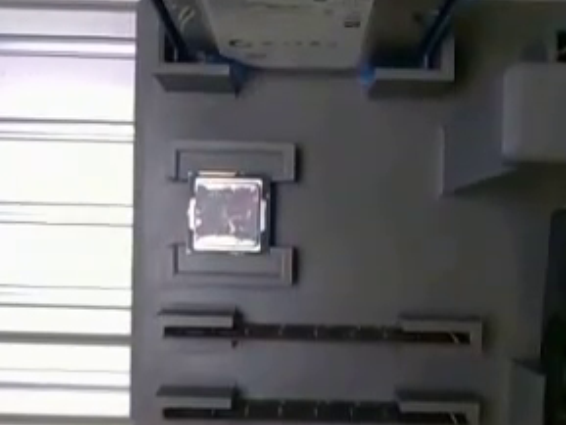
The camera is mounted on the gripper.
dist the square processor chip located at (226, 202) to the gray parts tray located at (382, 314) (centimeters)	8.9
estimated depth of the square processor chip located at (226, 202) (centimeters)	34.7
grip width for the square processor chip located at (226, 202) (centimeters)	3.5
